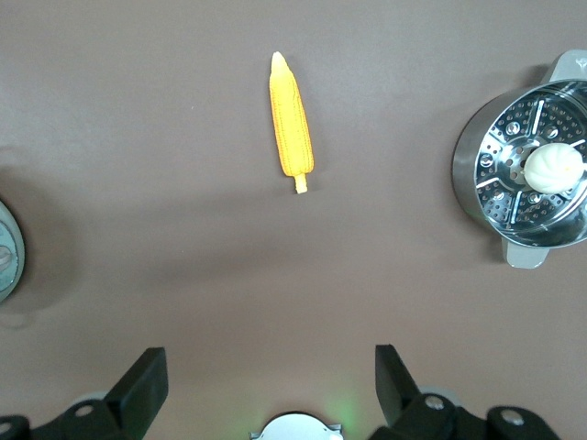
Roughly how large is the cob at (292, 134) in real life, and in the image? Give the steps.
True size: about 20.9 cm
Edges: (278, 52), (302, 193)
Size in the image = sqrt((302 - 278)^2 + (193 - 52)^2) = 143 px
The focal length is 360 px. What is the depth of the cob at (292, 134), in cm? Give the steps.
Depth = focal length * true size / size in the image = 360 * 20.9 / 143 = 52.6 cm
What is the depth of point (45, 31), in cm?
53.6
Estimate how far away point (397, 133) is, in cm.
56.1
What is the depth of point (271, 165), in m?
0.578
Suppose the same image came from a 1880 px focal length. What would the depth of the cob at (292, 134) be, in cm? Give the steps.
Depth = focal length * true size / size in the image = 1880 * 20.9 / 143 = 274.8 cm
